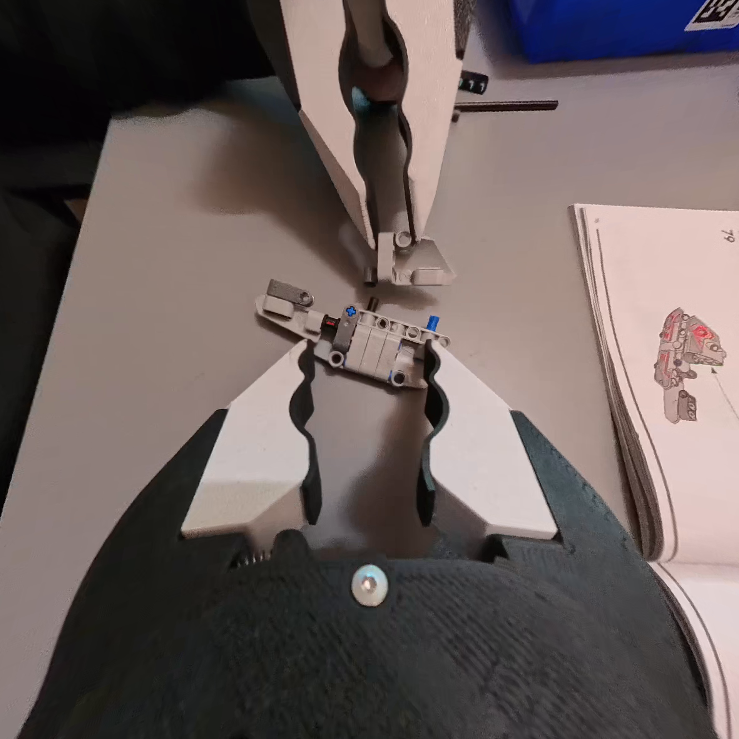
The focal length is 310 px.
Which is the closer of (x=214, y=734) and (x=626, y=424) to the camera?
(x=214, y=734)

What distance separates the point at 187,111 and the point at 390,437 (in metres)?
0.261

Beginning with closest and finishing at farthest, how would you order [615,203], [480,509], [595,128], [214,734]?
1. [214,734]
2. [480,509]
3. [615,203]
4. [595,128]

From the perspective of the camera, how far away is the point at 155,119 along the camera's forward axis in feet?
0.698

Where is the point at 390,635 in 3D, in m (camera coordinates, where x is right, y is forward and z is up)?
(0.003, 0.044, -0.038)

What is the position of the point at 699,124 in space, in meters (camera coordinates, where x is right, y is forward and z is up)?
(0.234, 0.219, 0.174)

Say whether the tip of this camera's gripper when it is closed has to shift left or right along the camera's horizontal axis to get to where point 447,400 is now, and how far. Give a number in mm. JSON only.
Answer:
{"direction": "right", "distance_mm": 24}

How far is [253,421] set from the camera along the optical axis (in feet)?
0.283

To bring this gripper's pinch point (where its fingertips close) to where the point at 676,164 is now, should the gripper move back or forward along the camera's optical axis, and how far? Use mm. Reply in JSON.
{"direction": "forward", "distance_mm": 55}

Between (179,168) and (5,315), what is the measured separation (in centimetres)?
12.7

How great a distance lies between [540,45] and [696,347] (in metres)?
0.236

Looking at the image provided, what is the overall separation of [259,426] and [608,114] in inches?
12.29

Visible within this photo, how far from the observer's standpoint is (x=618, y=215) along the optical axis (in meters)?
0.192

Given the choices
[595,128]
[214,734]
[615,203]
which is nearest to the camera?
[214,734]

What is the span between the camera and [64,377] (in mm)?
157

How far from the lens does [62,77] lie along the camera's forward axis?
7.43 inches

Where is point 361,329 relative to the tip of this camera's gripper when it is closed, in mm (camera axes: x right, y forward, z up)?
(-4, 0, 5)

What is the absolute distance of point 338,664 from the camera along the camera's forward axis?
4.2 centimetres

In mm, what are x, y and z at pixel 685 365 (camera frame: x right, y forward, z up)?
(163, 160, 2)

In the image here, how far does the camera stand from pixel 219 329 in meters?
0.167

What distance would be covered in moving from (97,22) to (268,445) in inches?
10.40

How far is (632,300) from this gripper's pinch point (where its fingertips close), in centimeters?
15.1

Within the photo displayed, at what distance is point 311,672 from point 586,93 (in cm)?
34.8

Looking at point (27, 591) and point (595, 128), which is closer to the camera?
point (27, 591)

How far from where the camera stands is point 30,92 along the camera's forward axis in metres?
0.192

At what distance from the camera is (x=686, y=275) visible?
0.589 feet

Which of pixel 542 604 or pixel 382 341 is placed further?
pixel 382 341
